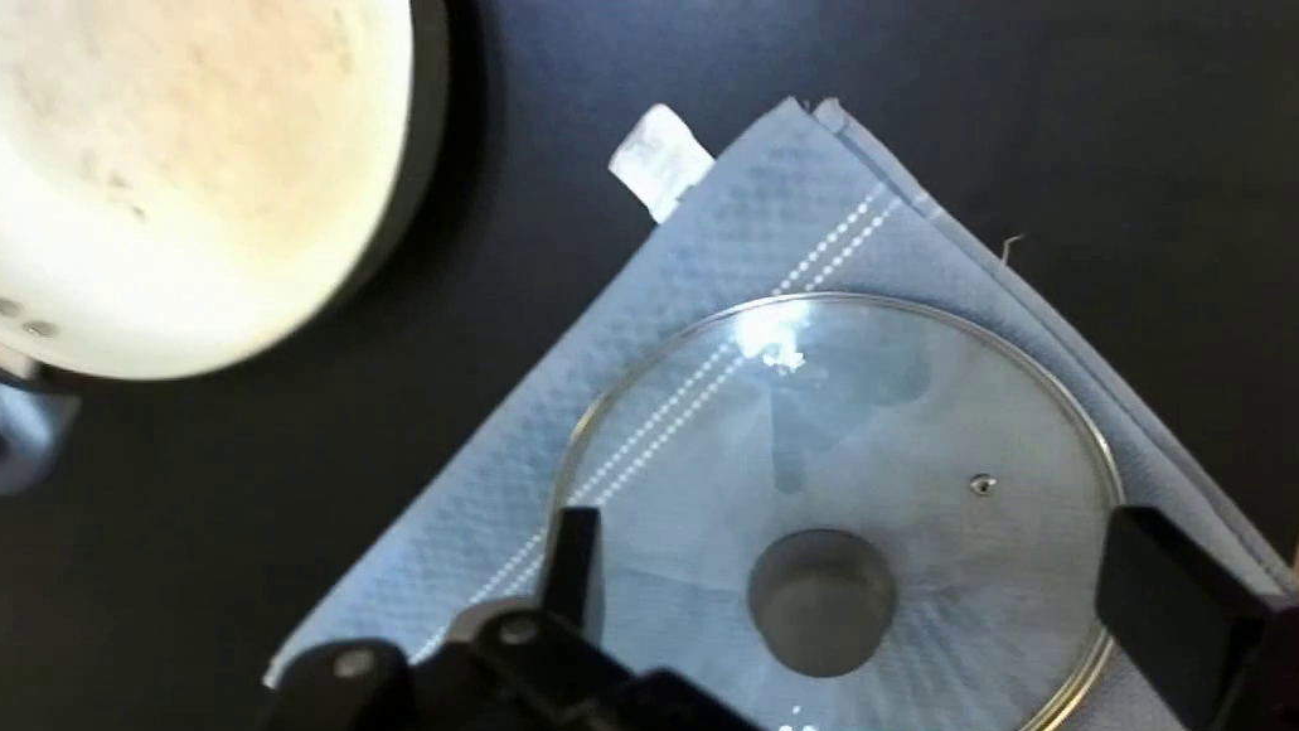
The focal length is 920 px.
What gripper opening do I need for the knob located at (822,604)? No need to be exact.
Side to side, the width of the knob located at (822,604) is about 0.07 metres.

